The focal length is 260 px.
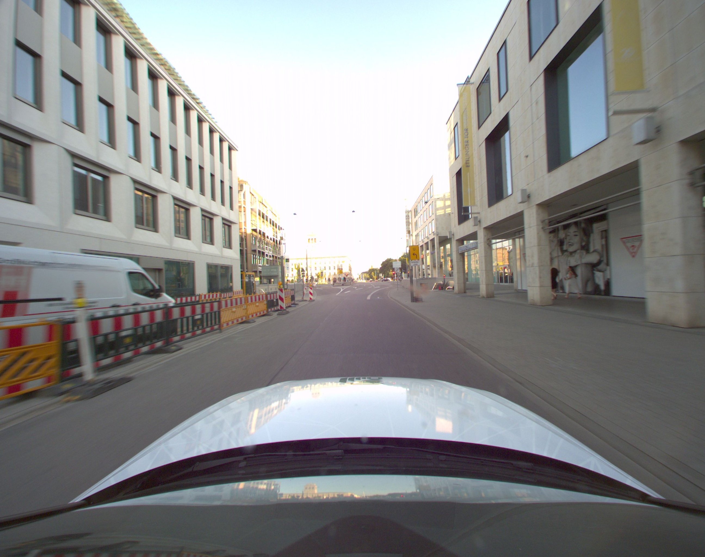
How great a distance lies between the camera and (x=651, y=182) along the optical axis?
6.63 meters

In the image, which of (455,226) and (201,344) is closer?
(201,344)

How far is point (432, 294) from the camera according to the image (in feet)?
69.2

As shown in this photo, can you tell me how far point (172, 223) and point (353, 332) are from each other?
1331 cm

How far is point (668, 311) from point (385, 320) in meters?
7.25

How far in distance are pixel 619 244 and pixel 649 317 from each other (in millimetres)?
5879

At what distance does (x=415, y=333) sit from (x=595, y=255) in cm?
1095

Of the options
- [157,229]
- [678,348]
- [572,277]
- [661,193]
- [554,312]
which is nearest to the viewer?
[678,348]

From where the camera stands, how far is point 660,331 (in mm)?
5789

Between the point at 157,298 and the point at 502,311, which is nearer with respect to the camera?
the point at 157,298

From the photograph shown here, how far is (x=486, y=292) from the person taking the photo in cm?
1610

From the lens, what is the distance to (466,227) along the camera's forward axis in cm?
1875

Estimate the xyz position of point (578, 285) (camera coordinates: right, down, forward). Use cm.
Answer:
(1058, 40, 1265)

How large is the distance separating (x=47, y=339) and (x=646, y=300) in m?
12.4

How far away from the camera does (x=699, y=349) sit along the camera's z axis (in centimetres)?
453

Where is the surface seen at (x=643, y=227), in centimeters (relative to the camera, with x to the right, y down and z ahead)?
(745, -126, 686)

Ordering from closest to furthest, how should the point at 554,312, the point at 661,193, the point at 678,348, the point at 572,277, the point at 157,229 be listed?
the point at 678,348, the point at 661,193, the point at 554,312, the point at 572,277, the point at 157,229

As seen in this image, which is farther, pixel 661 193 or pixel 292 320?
pixel 292 320

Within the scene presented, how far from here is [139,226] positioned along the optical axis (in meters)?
12.9

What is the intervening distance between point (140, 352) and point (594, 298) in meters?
16.6

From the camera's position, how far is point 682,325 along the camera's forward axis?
241 inches

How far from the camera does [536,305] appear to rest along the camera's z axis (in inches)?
438

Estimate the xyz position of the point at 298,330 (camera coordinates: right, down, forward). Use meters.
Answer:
(-1.78, 1.60, 7.97)
